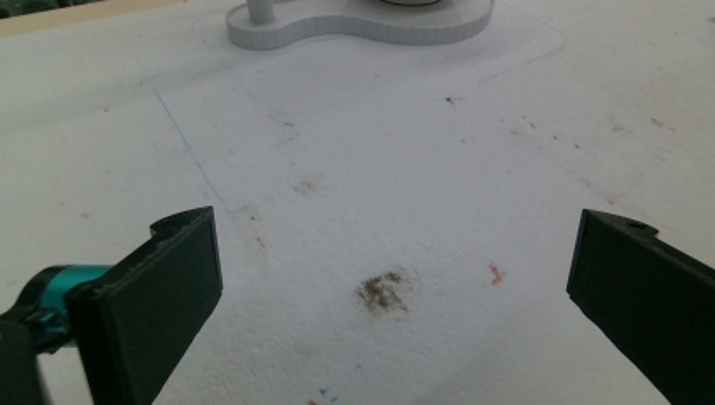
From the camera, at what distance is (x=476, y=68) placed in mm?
292

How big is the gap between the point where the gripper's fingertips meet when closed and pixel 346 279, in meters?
0.060

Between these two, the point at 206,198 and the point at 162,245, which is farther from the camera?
the point at 206,198

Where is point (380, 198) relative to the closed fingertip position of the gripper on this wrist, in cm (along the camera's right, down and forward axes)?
(0.2, -0.8, 8.2)

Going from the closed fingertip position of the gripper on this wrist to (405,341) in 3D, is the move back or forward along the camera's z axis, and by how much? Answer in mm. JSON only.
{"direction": "forward", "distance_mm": 34}

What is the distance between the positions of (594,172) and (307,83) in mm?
197

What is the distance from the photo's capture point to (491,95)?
267 millimetres

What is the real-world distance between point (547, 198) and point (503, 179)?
0.082ft

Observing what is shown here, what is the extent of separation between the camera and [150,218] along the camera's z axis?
17.8 cm

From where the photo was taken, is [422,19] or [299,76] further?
[422,19]

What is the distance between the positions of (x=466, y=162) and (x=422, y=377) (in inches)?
4.98

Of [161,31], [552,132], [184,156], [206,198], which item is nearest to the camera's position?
[206,198]

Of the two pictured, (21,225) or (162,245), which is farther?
(21,225)

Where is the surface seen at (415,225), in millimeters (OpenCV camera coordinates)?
(30, 12, 184)

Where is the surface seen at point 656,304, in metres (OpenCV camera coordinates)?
(0.058, 0.020, 0.069)

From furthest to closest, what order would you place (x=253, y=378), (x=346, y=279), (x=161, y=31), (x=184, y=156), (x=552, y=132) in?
(x=161, y=31) > (x=552, y=132) > (x=184, y=156) > (x=346, y=279) > (x=253, y=378)

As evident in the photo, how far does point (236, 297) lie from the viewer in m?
0.154

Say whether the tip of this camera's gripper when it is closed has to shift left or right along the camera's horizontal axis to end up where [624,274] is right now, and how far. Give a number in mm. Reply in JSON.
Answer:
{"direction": "right", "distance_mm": 47}

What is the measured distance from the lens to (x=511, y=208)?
0.640 feet

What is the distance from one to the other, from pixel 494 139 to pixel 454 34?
0.131 metres

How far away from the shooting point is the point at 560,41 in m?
0.335

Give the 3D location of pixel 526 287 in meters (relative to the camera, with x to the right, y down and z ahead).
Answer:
(0.078, 0.039, 0.165)

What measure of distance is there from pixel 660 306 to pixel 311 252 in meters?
0.128

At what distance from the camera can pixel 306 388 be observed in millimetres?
133

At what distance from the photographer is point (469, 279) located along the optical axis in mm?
167

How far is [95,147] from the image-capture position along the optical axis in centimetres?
21.1

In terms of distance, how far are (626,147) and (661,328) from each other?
0.213 m
